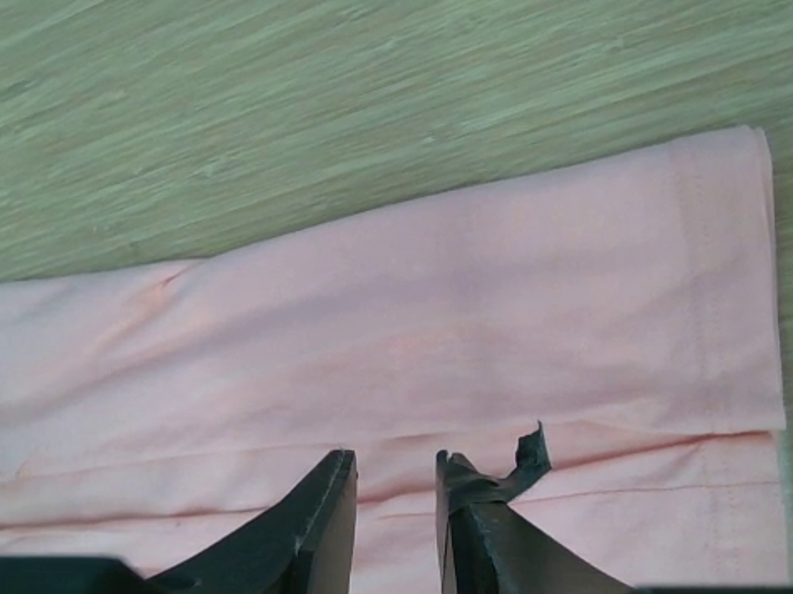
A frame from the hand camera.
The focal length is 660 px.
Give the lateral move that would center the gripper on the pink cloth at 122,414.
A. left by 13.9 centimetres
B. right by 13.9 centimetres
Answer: A
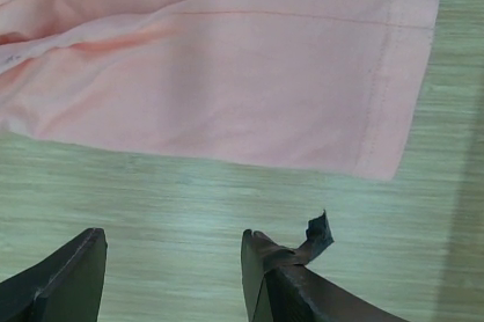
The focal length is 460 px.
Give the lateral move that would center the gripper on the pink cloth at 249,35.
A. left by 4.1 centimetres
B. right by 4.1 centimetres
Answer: B
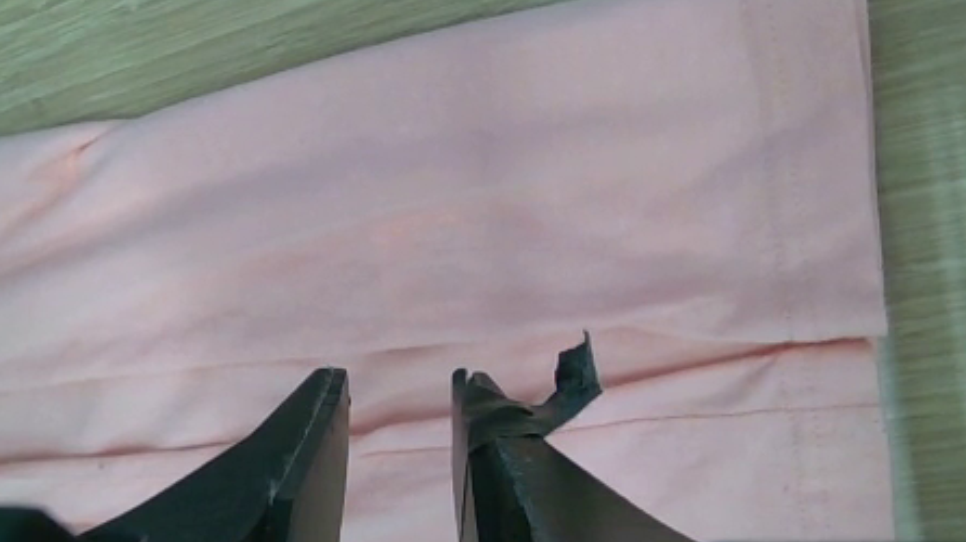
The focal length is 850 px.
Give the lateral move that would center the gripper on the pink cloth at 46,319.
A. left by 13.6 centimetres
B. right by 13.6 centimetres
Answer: A
